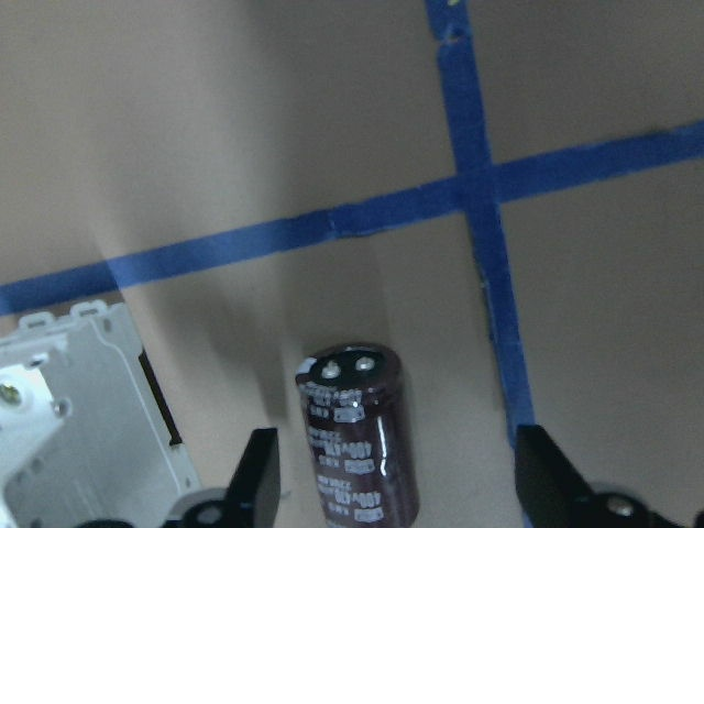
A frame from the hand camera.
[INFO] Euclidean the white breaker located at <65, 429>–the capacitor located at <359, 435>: 71 millimetres.
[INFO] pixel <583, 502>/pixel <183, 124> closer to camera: Pixel <583, 502>.
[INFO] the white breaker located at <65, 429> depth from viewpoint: 121 millimetres.
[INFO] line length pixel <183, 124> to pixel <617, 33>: 118 millimetres.
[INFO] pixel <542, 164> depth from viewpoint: 141 millimetres.
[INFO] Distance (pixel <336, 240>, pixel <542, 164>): 62 millimetres.
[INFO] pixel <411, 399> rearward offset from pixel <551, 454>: 33 millimetres.
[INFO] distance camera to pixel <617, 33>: 131 millimetres.
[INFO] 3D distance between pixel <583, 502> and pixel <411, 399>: 63 millimetres.
